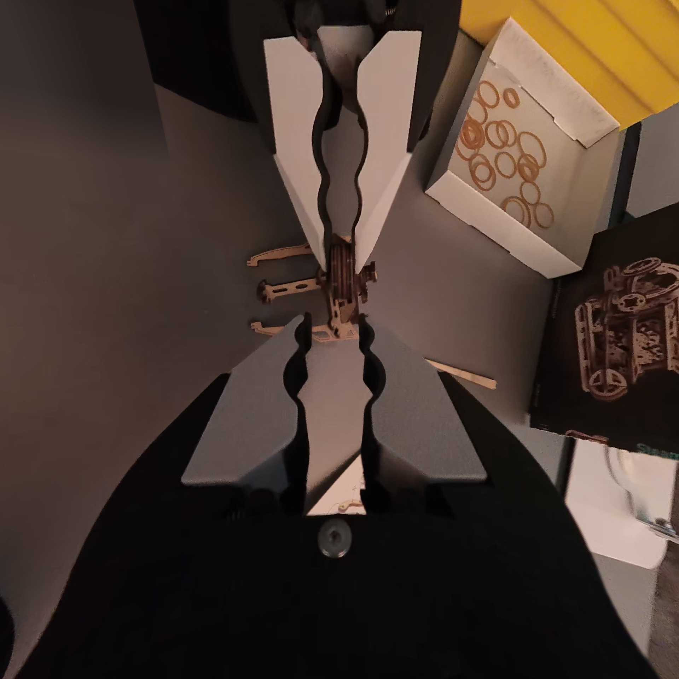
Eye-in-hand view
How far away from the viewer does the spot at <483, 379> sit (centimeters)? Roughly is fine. 27 cm
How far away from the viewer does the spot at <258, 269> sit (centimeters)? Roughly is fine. 21 cm
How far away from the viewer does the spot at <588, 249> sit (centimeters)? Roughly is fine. 28 cm
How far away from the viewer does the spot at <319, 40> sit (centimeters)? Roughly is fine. 13 cm
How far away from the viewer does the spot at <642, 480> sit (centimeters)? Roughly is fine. 31 cm
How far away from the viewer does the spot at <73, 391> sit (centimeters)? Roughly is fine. 17 cm
